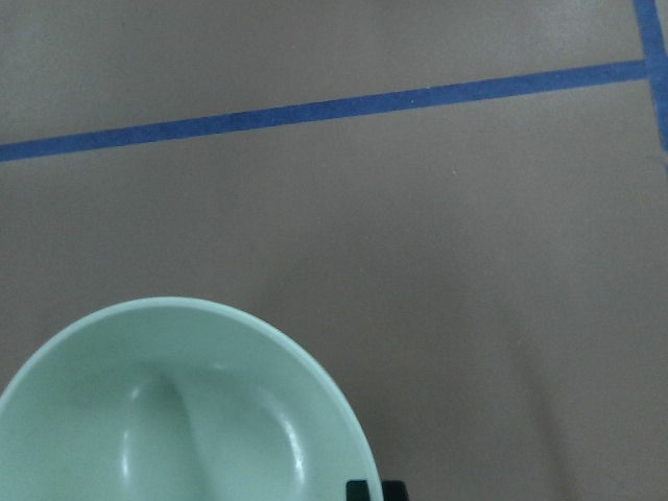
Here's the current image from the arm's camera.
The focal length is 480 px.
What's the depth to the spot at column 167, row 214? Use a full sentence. Seen from the camera, the spot at column 167, row 214 lies at a depth of 24.7 centimetres.
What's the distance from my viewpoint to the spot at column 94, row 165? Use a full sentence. The distance from the camera to the spot at column 94, row 165 is 25.6 centimetres.
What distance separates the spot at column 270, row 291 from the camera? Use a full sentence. The spot at column 270, row 291 appears at a camera distance of 23.4 centimetres.
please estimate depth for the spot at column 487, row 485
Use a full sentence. The spot at column 487, row 485 lies at roughly 20.8 centimetres from the camera.
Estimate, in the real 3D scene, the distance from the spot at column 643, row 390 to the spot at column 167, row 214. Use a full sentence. A string stretched from the spot at column 643, row 390 to the spot at column 167, row 214 would measure 23.4 centimetres.
